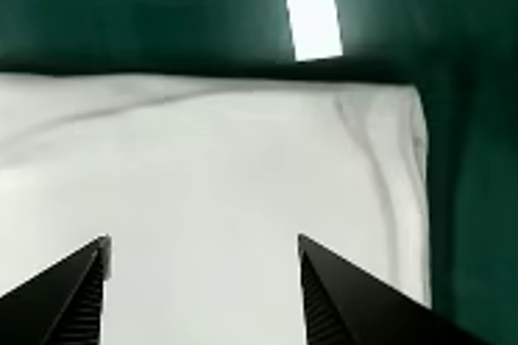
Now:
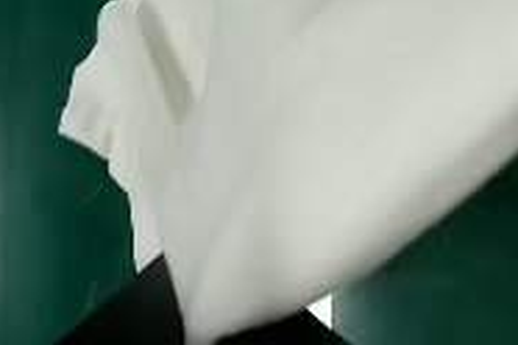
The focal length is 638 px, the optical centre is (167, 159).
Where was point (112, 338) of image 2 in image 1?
on the gripper
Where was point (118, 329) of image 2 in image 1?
on the gripper
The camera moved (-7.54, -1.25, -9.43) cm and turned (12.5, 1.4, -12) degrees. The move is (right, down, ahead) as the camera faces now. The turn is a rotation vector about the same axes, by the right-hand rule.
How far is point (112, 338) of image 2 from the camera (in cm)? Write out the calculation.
In image 1: it moves with the camera, so can't triangulate
Depth by eye ≈ 11.1 cm
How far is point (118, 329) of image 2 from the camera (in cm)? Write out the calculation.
In image 1: it moves with the camera, so can't triangulate
Depth by eye ≈ 11.4 cm
